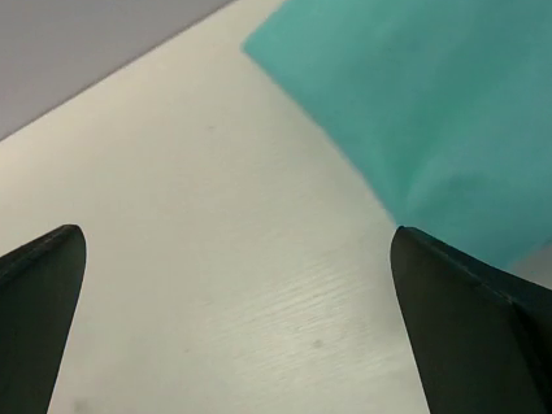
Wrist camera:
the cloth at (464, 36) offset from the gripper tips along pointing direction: 160 mm.
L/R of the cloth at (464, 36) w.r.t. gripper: Right.
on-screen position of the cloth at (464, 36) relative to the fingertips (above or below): Above.
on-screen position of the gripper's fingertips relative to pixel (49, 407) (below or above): Above.
